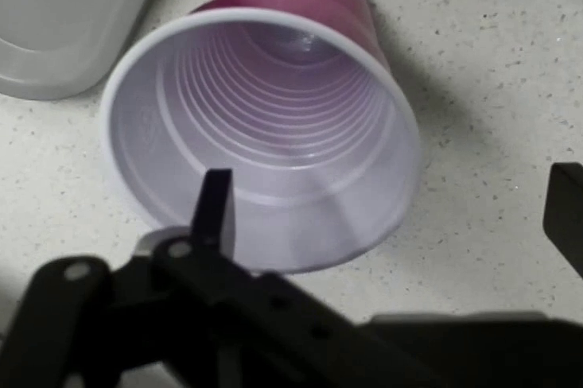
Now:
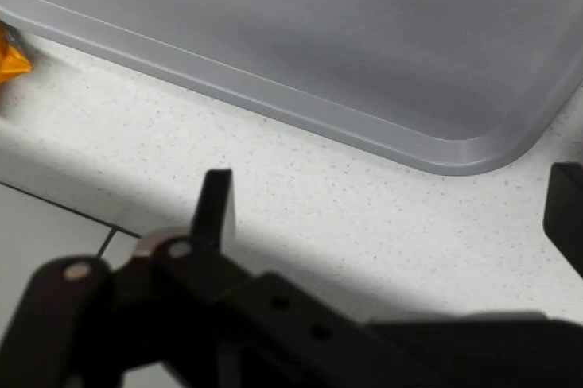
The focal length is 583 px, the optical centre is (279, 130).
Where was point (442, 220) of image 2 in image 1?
[38, 173]
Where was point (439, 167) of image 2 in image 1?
[13, 86]
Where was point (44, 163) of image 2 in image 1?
out of view
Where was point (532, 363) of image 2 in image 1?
on the gripper
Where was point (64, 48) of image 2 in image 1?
out of view
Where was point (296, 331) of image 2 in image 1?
on the gripper
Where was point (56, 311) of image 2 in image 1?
on the gripper
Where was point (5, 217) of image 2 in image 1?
out of view
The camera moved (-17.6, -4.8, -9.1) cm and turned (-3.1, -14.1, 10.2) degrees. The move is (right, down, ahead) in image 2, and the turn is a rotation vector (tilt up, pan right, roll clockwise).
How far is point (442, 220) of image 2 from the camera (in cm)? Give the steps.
In image 1: (38, 173)
Lens distortion: small
With the camera's turn undone = (38, 173) rotated by (3.1, 14.1, -10.2) degrees = (201, 167)
Shift in x = 201 - 442 = -241 px
Pixels from centre = 201 - 279 = -78 px
Depth = (focal length * move right - pixels from centre * move ahead) / shift = (583 * (-17.6) - (-78) * (-9.1)) / (-241) = (-10260.8 - 709.8) / (-241) = -10970.6 / (-241) = 45.5 cm
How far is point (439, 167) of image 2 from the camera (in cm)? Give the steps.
In image 1: (13, 86)
Lens distortion: small
With the camera's turn undone = (13, 86) rotated by (3.1, 14.1, -10.2) degrees = (165, 91)
Shift in x = 165 - 439 = -274 px
Pixels from centre = 165 - 279 = -114 px
Depth = (focal length * move right - pixels from centre * move ahead) / shift = (583 * (-17.6) - (-114) * (-9.1)) / (-274) = (-10260.8 - 1037.4) / (-274) = -11298.2 / (-274) = 41.2 cm
